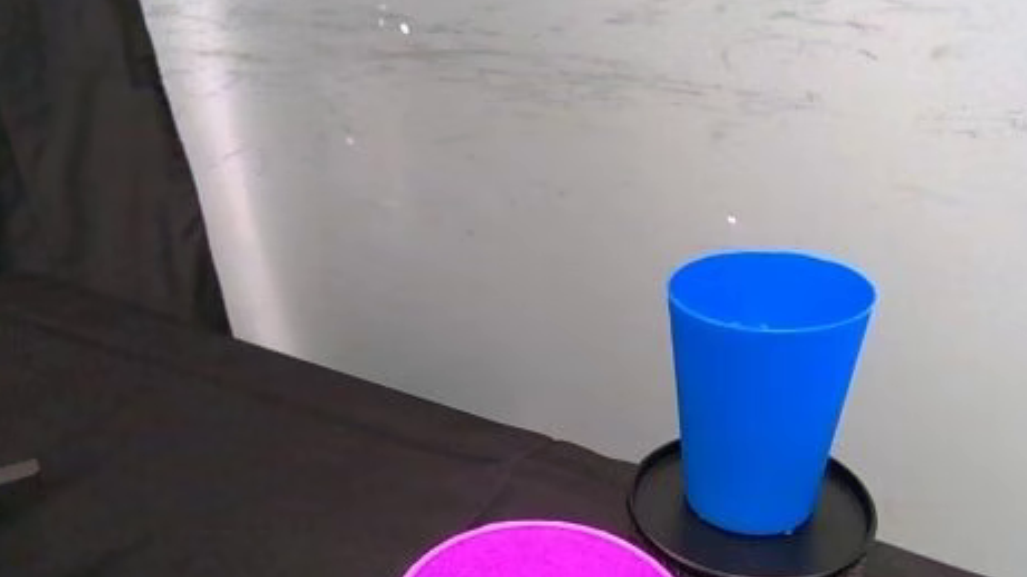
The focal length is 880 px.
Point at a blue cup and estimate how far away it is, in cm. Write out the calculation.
Position in the image: (754, 435)
Edges: (771, 252), (771, 533)
Size in pixels = 533 - 252 = 281 px
Physical size ≈ 9.4 cm
Distance from the camera = focal length · physical size / size in pixels = 880 · 9.4 / 281 = 29.4 cm
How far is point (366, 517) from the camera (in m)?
0.465
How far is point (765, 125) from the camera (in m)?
0.654
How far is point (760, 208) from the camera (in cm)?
68.3
